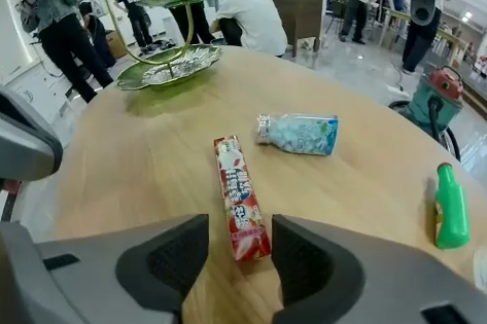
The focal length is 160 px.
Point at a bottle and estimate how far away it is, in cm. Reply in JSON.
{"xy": [296, 134], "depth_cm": 14.7}
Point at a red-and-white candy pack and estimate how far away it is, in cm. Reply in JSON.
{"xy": [250, 241], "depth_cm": 11.0}
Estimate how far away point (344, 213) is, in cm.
11.0
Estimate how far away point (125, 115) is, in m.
0.250
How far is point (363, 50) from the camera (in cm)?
175.0
